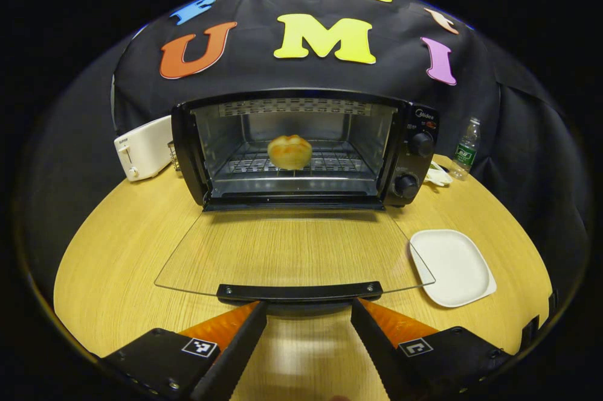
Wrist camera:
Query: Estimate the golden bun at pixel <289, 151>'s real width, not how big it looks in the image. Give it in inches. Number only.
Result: 2.6
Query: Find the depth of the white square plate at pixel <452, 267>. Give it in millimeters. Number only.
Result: 206
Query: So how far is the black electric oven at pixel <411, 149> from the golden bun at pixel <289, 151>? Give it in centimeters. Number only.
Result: 16.9
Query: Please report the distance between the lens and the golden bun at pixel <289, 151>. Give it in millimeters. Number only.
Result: 265
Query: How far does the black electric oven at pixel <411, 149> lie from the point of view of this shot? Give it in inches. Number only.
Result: 8.2
